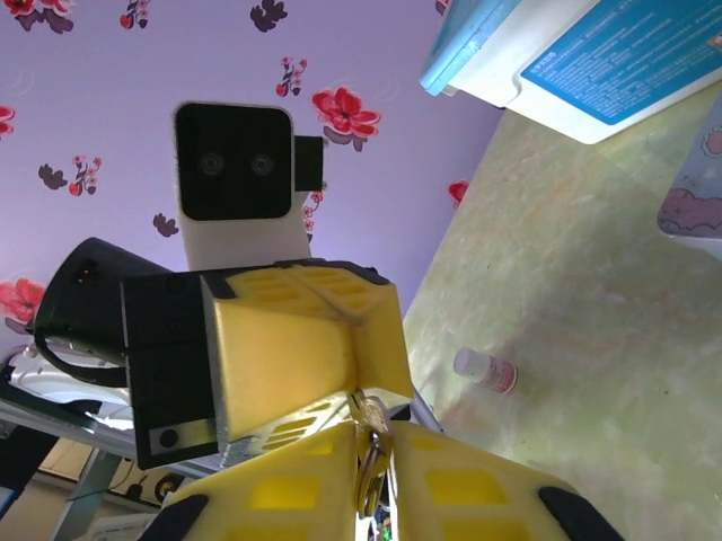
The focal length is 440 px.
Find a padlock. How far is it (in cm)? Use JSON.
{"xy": [373, 417], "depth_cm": 8.6}
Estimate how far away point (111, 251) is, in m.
0.22
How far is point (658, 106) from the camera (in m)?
0.35
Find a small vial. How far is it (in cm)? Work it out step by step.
Location: (485, 370)
Opposite edges: (455, 358), (515, 382)
Size in pixels = √((515 − 455)² + (382 − 358)²) = 65 px
Real size ≈ 5.6 cm
Depth = focal length × real size / size in pixels = 440 × 5.6 / 65 = 37.9 cm
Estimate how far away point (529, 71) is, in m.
0.35
